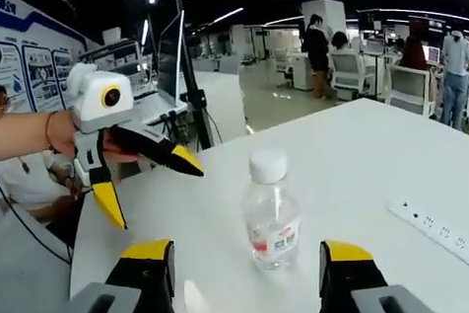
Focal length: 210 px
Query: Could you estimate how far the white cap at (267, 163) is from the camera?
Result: The white cap at (267, 163) sits about 6.6 inches away.
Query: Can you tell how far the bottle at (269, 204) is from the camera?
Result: Approximately 7.1 inches.
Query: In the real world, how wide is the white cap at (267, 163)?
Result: I'd say 1.2 inches.
